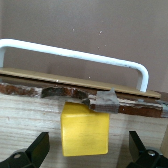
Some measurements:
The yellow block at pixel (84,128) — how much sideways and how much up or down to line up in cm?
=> Left by 0.2 cm / up by 2.2 cm
